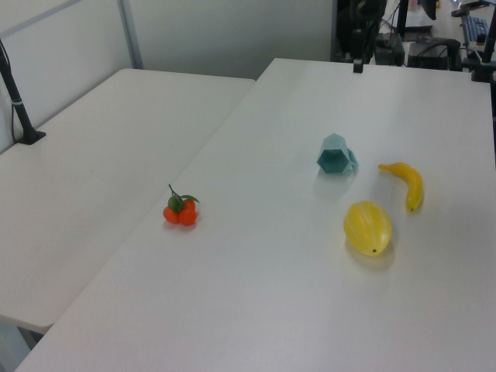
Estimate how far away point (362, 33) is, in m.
1.01
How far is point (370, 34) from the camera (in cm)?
104.8
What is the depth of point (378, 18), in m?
1.02
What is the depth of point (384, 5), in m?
1.02
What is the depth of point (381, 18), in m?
1.03
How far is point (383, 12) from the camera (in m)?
1.03
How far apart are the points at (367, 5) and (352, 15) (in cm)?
4.3
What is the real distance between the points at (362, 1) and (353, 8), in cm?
2.7
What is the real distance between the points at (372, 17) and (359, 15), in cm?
2.8
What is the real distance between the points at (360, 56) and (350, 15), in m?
0.10
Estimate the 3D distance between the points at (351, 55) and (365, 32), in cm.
5.6
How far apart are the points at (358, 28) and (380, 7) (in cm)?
6.0
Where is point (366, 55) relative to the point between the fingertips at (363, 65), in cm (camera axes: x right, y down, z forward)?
1.6, -3.1, 2.6
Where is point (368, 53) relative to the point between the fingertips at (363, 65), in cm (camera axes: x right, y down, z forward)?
1.8, -3.5, 2.1
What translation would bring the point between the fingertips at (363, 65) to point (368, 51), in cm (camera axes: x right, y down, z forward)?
1.8, -3.9, 1.9
